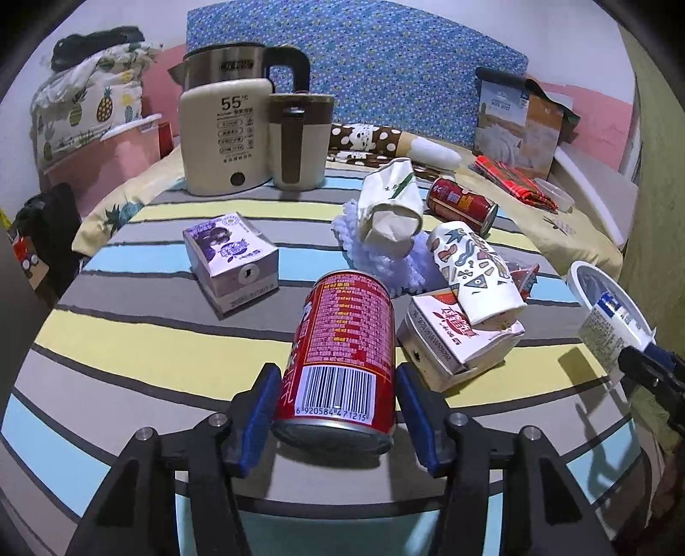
From the striped worktop @ (129,334) to the electric kettle @ (227,128) it is 26.0cm.
Of the striped worktop @ (129,334) and the electric kettle @ (227,128), the one sitting further away is the electric kettle.
Given pixel (490,115) and pixel (211,333), the farther one from the lens is pixel (490,115).
The distance between the lens and pixel (457,267) is 15.8cm.
Seen from the camera, pixel (314,293) lies at a depth of 13.2cm.
Pixel (349,327) is at a depth of 10.8cm.
